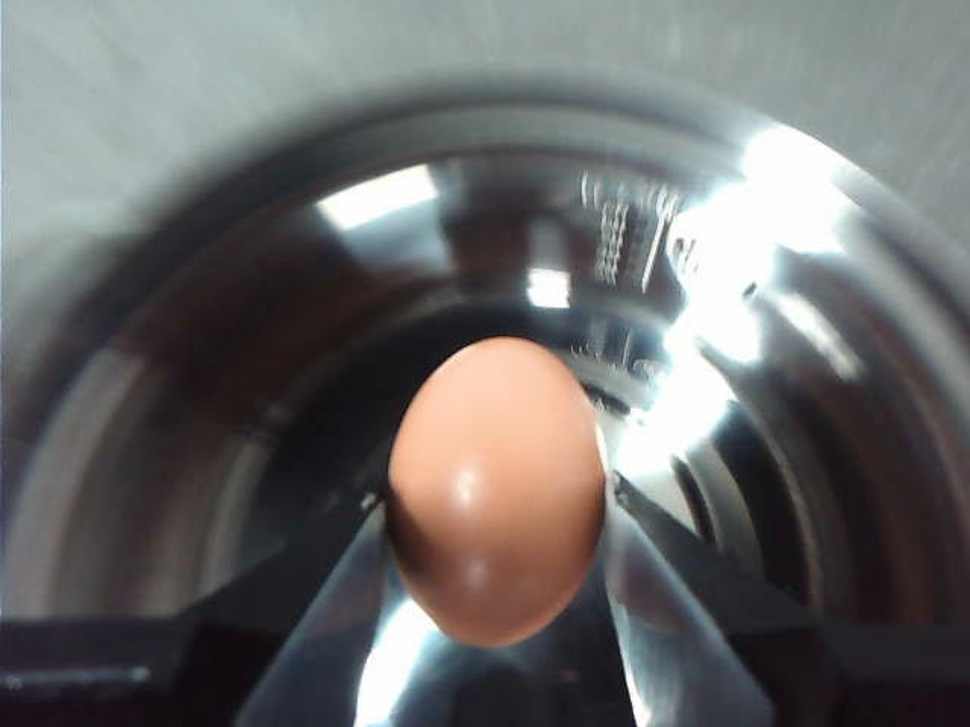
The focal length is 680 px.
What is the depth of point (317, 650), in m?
0.09
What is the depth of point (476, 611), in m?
0.11
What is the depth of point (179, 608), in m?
0.19
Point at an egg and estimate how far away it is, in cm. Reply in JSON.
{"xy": [496, 476], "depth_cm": 11.0}
